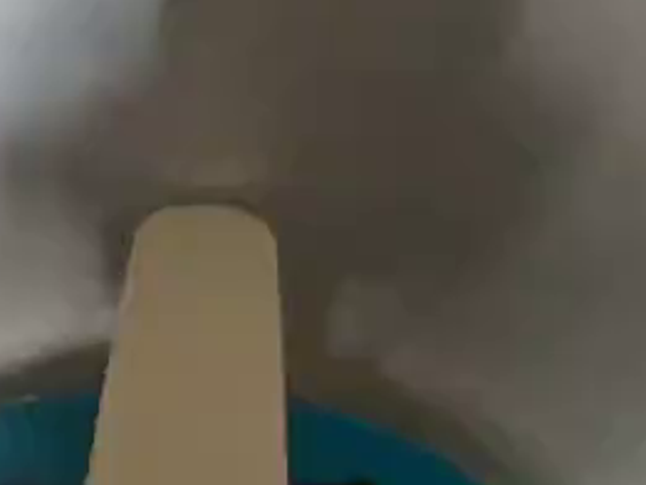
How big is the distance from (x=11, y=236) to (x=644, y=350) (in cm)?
16.3

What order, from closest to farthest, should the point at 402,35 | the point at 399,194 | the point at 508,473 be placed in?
the point at 402,35, the point at 399,194, the point at 508,473

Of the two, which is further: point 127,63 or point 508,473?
point 508,473

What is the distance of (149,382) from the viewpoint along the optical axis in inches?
5.91

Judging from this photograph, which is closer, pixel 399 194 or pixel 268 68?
pixel 268 68

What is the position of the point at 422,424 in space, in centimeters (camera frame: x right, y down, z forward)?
(2.7, 5.1, 27.1)

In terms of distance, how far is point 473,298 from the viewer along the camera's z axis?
0.241 m

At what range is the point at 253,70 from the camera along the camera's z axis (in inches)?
7.80

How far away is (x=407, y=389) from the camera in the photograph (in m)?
0.261

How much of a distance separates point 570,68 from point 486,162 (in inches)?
1.07

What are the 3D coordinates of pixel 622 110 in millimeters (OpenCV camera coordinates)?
(63, -28, 208)

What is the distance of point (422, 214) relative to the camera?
223 millimetres

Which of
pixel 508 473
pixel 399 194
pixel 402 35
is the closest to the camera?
pixel 402 35

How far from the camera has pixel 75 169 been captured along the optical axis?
0.211 meters

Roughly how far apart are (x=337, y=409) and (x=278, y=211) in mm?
70

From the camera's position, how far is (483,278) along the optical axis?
23.7cm

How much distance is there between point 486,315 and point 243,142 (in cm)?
7.9

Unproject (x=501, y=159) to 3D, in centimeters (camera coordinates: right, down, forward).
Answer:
(3.9, -1.8, 21.5)

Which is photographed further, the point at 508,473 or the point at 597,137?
the point at 508,473

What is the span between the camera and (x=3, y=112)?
0.659 ft

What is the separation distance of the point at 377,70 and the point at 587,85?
0.044 meters

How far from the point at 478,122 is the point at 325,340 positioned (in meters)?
0.072

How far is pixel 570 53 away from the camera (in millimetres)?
199
